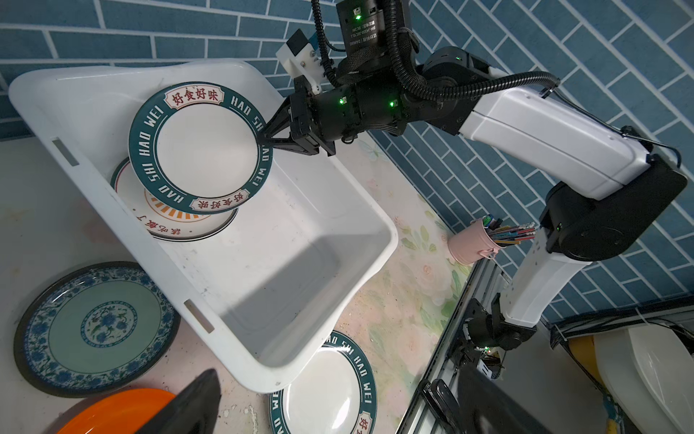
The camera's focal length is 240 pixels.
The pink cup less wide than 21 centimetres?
Yes.
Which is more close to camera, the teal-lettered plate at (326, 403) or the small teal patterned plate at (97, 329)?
small teal patterned plate
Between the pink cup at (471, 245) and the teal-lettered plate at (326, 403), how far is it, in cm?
52.9
